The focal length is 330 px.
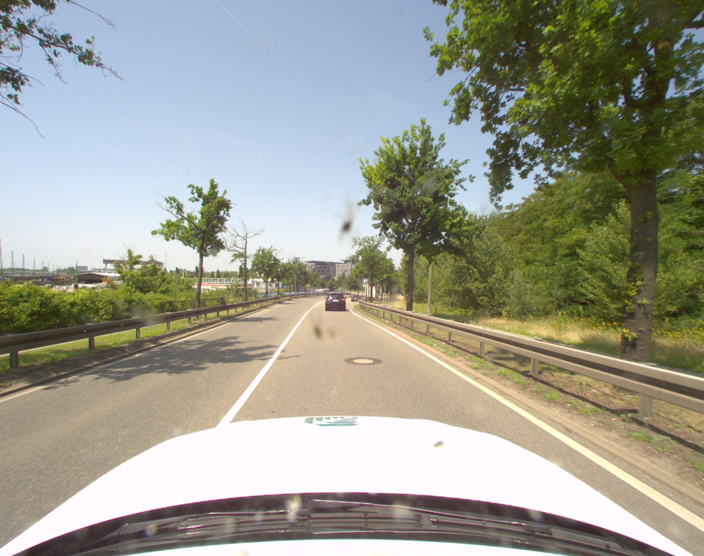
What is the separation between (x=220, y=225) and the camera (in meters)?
16.5

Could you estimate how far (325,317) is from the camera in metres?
19.7

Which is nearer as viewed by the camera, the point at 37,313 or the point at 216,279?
the point at 37,313

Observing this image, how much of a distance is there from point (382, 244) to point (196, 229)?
1612 centimetres

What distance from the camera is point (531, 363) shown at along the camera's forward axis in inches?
273

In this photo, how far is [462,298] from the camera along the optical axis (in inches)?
922

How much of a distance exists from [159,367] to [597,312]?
16.9 meters

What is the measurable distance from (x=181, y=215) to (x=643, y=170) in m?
15.5

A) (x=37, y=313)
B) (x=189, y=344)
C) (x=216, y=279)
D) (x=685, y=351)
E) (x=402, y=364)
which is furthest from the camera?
(x=216, y=279)

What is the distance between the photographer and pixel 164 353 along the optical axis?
315 inches

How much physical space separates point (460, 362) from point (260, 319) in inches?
532

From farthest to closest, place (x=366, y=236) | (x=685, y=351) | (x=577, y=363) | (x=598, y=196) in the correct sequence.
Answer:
(x=366, y=236) > (x=598, y=196) > (x=685, y=351) > (x=577, y=363)

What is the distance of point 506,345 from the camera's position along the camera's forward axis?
6.26 m

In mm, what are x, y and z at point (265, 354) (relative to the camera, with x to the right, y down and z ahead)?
(-2151, 1860, 7930)

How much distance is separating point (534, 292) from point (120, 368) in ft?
64.6

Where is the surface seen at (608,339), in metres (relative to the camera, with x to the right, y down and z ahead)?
(7.26, 1.76, 10.04)

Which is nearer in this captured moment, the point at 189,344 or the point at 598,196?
the point at 189,344

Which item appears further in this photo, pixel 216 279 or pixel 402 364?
pixel 216 279

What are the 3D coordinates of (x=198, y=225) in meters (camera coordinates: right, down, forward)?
(-7.56, -2.51, 15.77)

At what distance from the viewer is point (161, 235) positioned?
14393mm

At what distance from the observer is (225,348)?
883 centimetres

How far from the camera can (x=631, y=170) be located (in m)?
5.04

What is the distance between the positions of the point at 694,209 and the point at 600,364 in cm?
1949
